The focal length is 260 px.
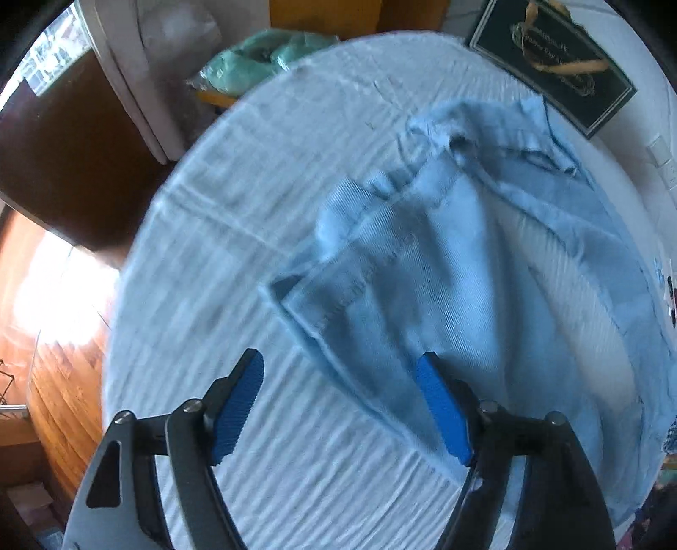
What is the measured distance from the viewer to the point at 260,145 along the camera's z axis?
0.529 ft

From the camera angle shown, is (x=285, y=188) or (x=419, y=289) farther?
(x=285, y=188)

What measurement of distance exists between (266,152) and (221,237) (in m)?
0.068

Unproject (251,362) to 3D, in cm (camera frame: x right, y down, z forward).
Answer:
(-3.5, 3.0, 9.8)

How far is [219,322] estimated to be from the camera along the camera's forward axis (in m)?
0.134

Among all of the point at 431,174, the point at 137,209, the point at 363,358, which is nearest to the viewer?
the point at 363,358

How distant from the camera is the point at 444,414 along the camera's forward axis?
7.9 centimetres

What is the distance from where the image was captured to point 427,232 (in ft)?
0.456

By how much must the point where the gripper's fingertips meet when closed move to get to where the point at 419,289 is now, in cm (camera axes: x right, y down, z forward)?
(4.2, -3.4, 0.1)

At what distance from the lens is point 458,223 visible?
139mm

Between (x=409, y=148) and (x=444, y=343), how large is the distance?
13.9cm

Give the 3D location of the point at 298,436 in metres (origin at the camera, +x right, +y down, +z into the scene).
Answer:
(-0.022, 0.080, 0.124)

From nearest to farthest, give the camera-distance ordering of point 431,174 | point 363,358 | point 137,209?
point 363,358, point 431,174, point 137,209

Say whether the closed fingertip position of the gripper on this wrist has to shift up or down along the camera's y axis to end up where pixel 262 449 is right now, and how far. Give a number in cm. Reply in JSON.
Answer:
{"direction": "down", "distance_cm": 5.5}

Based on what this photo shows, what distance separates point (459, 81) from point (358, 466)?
371 millimetres

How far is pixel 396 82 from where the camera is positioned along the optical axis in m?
0.192

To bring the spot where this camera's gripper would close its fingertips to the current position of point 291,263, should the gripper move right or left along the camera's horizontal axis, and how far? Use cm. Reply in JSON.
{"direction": "left", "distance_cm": 2.6}

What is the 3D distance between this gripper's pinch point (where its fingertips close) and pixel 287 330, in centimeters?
3.0

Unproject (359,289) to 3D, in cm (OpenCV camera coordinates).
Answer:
(1.0, 0.1, 12.7)

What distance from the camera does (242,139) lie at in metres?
0.162

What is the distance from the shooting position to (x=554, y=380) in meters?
0.134

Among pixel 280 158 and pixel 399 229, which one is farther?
pixel 280 158

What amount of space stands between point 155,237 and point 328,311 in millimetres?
127

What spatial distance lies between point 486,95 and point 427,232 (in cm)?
24.0

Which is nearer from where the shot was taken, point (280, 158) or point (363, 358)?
point (363, 358)

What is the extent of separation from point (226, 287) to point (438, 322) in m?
0.117

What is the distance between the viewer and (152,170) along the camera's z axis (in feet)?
3.538
